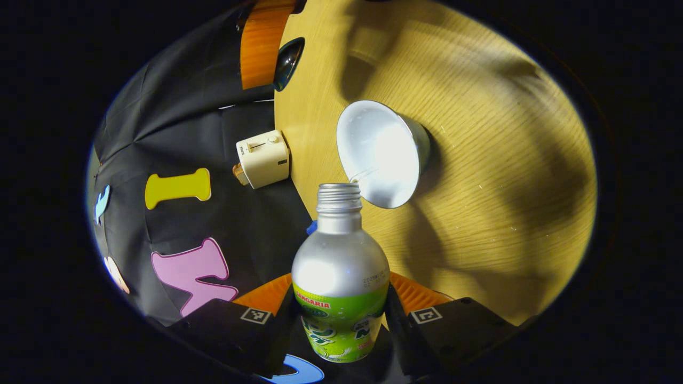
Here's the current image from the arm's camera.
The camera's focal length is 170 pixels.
Question: For the wooden table at (491, 176) and pixel (451, 185), whose distance to the camera is larger?
Answer: pixel (451, 185)

Question: For pixel (324, 285) and the open white teacup at (381, 152), whose distance to the camera is larger?
Answer: open white teacup at (381, 152)

Question: For pixel (226, 102) and pixel (219, 208), whose distance to the camera is larger?
Answer: pixel (226, 102)

Question: For pixel (280, 182) and pixel (222, 258), whose distance to the camera is larger?
Answer: pixel (280, 182)

Question: Please report the distance between the lens and pixel (243, 229). Measure in cm.
Answer: 44.5

